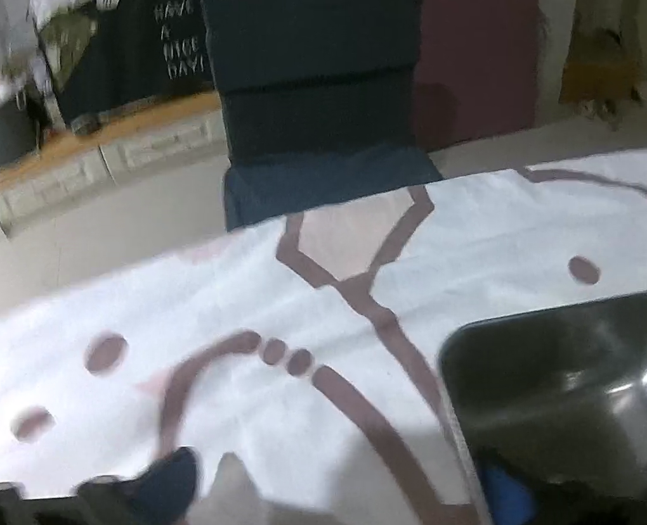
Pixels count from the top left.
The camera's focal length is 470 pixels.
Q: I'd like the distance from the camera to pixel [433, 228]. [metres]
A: 0.268 metres.
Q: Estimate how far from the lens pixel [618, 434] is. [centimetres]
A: 16.6 centimetres.
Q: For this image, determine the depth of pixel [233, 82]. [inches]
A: 31.9 inches.
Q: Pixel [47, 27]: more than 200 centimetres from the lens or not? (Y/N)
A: N.
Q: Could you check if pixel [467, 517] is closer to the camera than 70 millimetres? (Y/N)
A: N.
